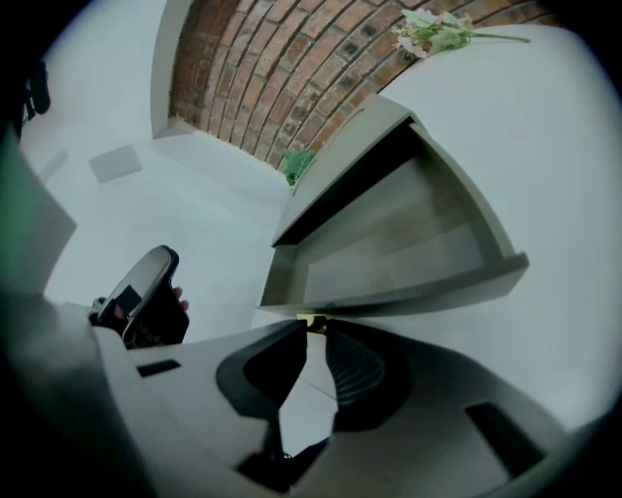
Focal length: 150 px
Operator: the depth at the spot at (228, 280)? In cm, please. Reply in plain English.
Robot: The camera sees the spot at (228, 280) at a depth of 49.2 centimetres.
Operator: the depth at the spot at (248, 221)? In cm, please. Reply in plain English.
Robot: Measured from the camera, the spot at (248, 221) is 59.2 centimetres away.
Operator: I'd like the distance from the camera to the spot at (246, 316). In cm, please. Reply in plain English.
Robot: The camera is separated from the spot at (246, 316) by 48.1 centimetres.
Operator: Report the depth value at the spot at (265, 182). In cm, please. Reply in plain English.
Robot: The camera sees the spot at (265, 182) at a depth of 55.0 centimetres.
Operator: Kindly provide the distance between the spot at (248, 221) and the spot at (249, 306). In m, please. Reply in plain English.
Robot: As the crow flies, the spot at (248, 221) to the spot at (249, 306) is 0.350 metres.
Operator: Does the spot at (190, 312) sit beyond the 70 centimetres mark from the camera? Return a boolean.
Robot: False
